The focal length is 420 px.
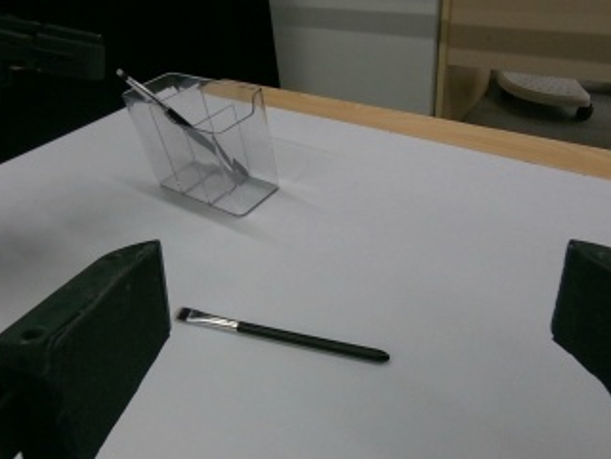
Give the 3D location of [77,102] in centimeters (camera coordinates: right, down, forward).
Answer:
(-59.3, -33.1, 109.9)

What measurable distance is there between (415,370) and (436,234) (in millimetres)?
127

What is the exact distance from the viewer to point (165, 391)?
0.26m

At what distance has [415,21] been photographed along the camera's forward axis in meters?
1.38

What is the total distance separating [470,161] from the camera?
409mm

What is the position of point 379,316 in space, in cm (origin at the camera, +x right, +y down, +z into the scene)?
(5.0, 5.8, 27.7)

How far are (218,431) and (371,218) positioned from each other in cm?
20.6

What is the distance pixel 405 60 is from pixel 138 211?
132.3cm

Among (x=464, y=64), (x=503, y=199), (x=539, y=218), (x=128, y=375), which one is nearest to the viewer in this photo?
(x=128, y=375)

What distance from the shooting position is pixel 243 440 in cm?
22.4

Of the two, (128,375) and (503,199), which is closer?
(128,375)

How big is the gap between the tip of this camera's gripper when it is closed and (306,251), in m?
0.23

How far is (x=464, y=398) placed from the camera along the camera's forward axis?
226mm

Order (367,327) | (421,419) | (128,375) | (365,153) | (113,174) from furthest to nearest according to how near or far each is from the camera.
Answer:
(113,174), (365,153), (367,327), (421,419), (128,375)

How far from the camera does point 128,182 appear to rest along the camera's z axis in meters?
0.46

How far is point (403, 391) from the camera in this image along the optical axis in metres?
0.23

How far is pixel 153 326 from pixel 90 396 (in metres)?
0.02

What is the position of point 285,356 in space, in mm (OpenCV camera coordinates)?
(-12, 80, 262)

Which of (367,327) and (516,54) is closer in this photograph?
(367,327)

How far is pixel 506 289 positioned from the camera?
28.0 centimetres

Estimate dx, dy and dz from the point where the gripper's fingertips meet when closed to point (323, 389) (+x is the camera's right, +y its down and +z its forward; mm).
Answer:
(-3, 86, 129)

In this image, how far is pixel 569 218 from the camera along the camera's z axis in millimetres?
327

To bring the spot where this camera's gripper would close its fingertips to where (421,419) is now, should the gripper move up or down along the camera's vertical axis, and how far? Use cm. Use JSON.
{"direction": "down", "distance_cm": 9.6}

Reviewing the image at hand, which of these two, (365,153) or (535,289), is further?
(365,153)

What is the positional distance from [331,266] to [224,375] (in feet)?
0.37

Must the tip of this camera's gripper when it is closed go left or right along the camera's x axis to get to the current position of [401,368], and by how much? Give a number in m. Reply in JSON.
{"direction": "right", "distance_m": 0.044}

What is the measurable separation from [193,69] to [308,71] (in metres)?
0.52
